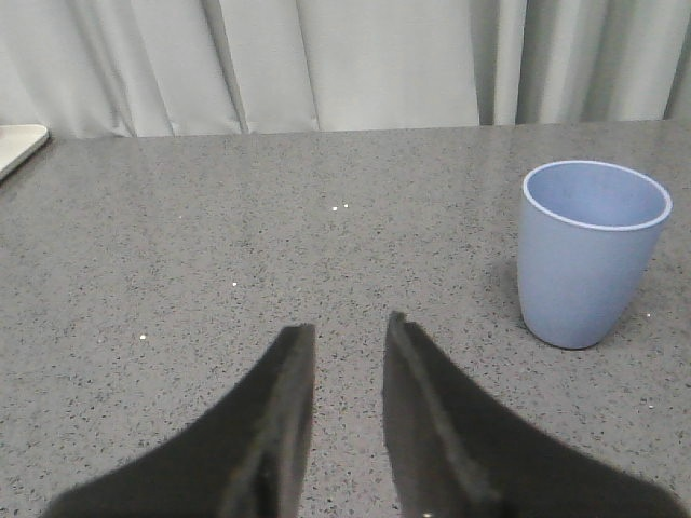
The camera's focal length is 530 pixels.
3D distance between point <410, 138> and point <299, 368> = 55 cm
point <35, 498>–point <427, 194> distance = 38 cm
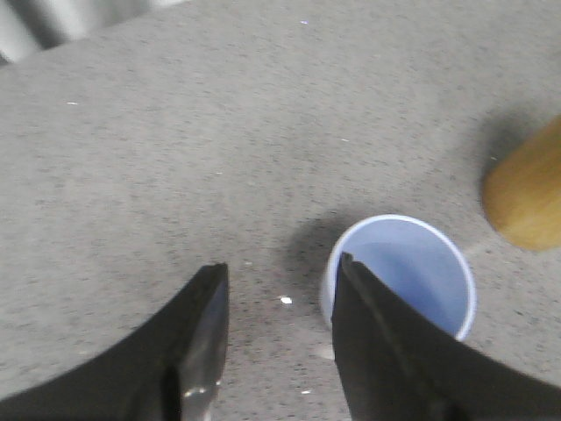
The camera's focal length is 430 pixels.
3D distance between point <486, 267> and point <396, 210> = 8 cm
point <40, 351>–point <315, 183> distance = 24 cm
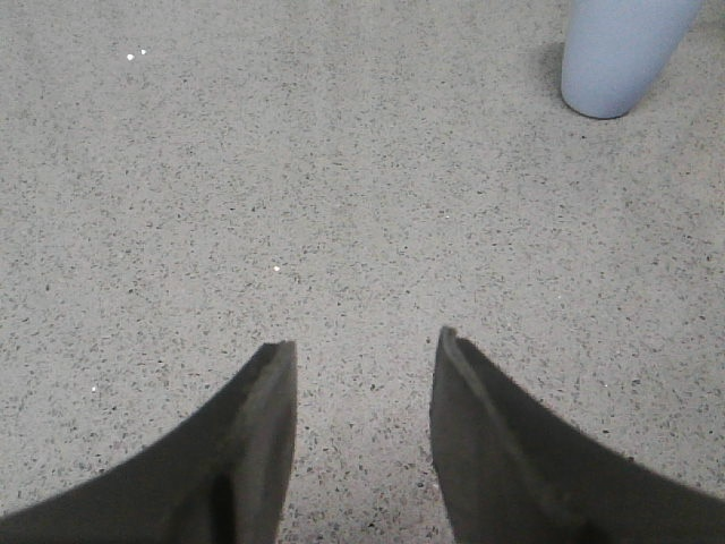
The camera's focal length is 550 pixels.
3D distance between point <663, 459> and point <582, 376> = 5 cm
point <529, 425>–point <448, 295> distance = 25 cm
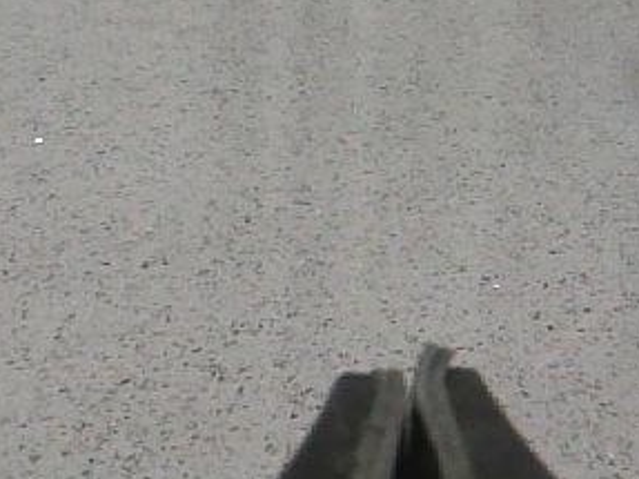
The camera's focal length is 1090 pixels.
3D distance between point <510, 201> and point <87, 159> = 17 cm
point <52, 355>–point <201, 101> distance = 17 cm
